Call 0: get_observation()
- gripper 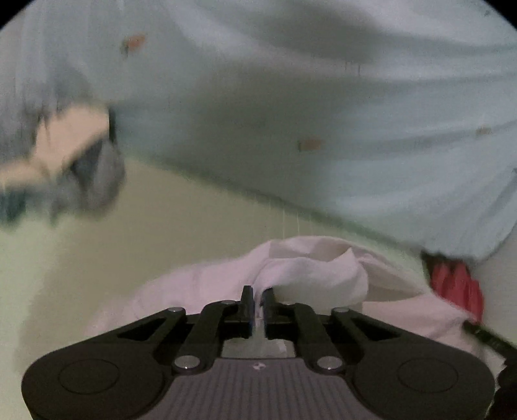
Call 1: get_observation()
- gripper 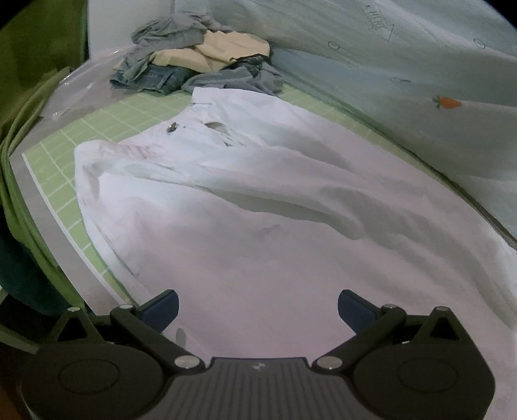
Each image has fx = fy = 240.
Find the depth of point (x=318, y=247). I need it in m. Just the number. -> 0.245
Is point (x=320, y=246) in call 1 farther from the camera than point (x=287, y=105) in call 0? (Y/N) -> N
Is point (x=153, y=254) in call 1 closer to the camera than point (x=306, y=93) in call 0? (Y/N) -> Y
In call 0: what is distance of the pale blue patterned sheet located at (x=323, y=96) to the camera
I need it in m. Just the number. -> 0.408
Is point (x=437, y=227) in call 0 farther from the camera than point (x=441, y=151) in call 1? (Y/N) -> Y
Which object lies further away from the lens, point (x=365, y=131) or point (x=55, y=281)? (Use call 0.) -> point (x=365, y=131)
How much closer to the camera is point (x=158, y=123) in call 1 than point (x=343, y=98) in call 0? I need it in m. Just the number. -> 0.057
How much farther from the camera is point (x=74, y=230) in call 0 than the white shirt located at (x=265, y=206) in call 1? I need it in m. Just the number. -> 0.098
